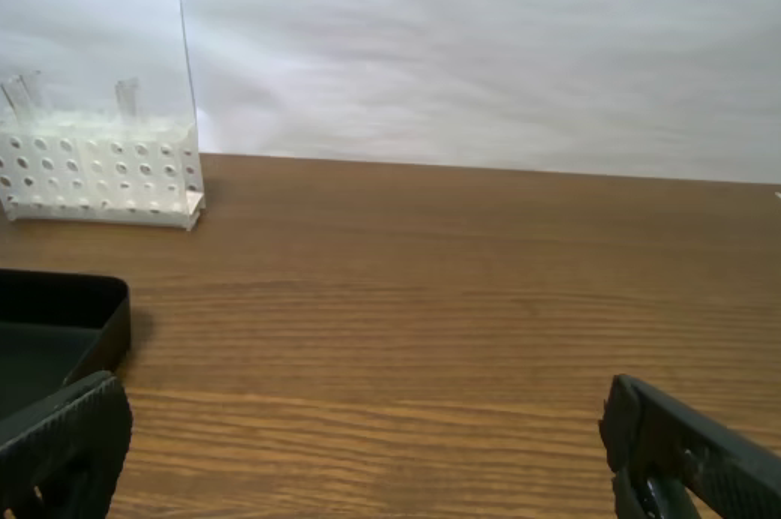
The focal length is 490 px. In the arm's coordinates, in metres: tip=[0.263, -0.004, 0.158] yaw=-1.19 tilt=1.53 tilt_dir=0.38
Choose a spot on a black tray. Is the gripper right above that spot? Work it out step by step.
Black tray: pixel (0, 333)
Where the gripper would land: below the picture
Error right in the picture ≈ -0.251 m
Error up in the picture ≈ 0.188 m
Picture right, in the arm's axes = (cos(yaw), sin(yaw)) = (cos(-1.19), sin(-1.19)) = (0.372, -0.928)
Picture up, in the arm's axes = (-sin(yaw), cos(yaw)) = (0.928, 0.372)
Move = error right * picture right + error up * picture up = -0.251 * (0.372, -0.928) + 0.188 * (0.928, 0.372) = (0.081, 0.303) m
Goal = tip + move = (0.263, -0.004) + (0.081, 0.303) = (0.344, 0.299) m
Length of the move = sqrt(0.081^2 + 0.303^2) = 0.314 m
Lined up (within 0.02 m)? 0.314 >= 0.02, so no
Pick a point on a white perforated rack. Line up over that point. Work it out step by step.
White perforated rack: pixel (84, 167)
Where the gripper would land: below the picture
Error right in the picture ≈ -0.259 m
Error up in the picture ≈ 0.348 m
Picture right, in the arm's axes = (cos(yaw), sin(yaw)) = (cos(-1.19), sin(-1.19)) = (0.372, -0.928)
Picture up, in the arm's axes = (-sin(yaw), cos(yaw)) = (0.928, 0.372)
Move = error right * picture right + error up * picture up = -0.259 * (0.372, -0.928) + 0.348 * (0.928, 0.372) = (0.227, 0.370) m
Goal = tip + move = (0.263, -0.004) + (0.227, 0.370) = (0.490, 0.366) m
Length of the move = sqrt(0.227^2 + 0.370^2) = 0.434 m
Lined up before moving (within 0.02 m)? 0.434 >= 0.02, so no
